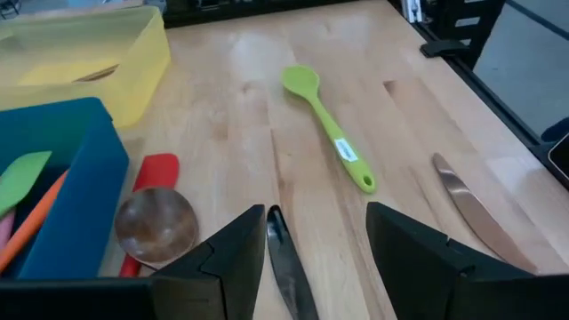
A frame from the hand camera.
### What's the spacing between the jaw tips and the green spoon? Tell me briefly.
Straight-line range from the fingertips to the green spoon: 189mm.

